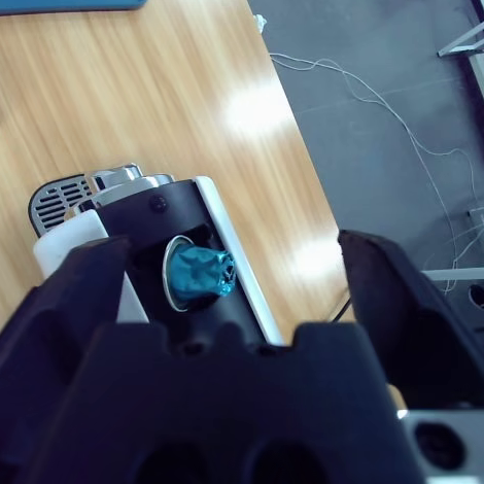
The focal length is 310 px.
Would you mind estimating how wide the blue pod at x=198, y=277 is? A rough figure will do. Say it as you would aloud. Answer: three centimetres
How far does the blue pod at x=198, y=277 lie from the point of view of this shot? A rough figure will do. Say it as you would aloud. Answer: fourteen centimetres
